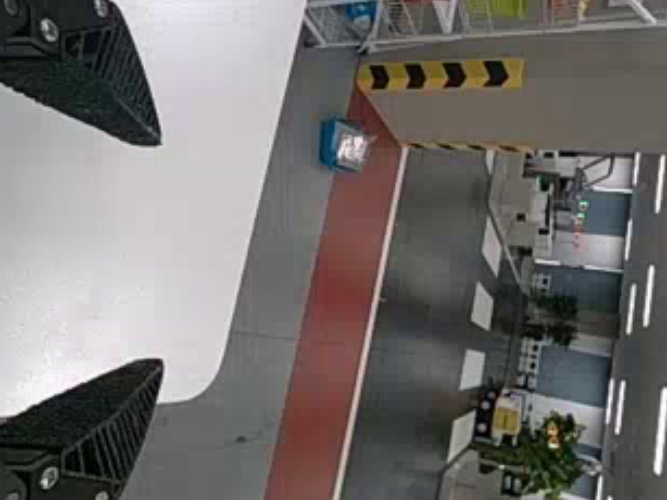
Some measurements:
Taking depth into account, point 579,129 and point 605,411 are 10.72 m apart.
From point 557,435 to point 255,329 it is 8.24 m.
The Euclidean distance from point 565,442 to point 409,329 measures 6.25 m.
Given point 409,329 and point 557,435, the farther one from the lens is point 557,435.
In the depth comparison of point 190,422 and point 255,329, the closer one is point 190,422.
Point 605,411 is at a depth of 10.73 m.
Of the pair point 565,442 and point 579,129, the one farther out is point 565,442.
